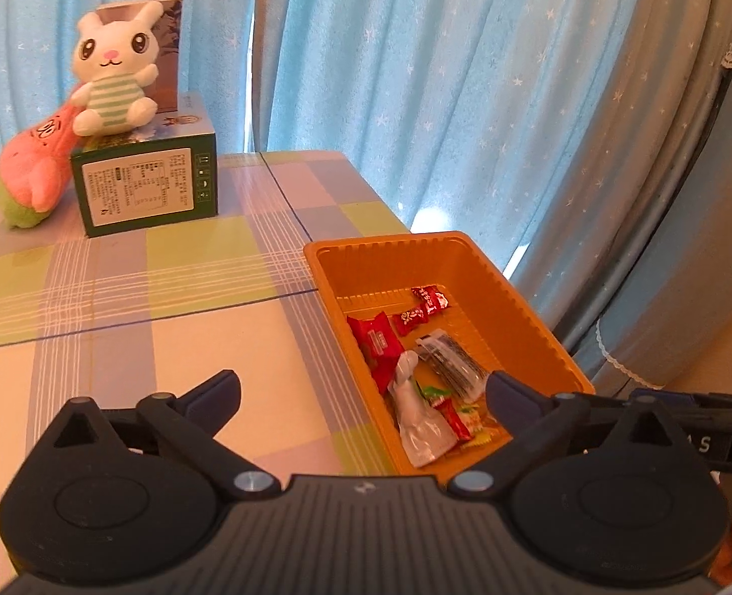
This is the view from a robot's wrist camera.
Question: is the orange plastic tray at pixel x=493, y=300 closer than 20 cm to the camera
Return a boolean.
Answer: false

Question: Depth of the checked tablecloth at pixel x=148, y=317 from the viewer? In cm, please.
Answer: approximately 36 cm

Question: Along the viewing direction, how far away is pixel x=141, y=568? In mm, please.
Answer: approximately 36 mm

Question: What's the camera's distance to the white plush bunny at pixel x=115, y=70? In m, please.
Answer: approximately 0.32 m

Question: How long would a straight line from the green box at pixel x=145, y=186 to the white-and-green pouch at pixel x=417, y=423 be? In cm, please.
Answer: approximately 43 cm

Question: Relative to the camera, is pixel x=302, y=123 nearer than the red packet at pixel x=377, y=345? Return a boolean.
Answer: false

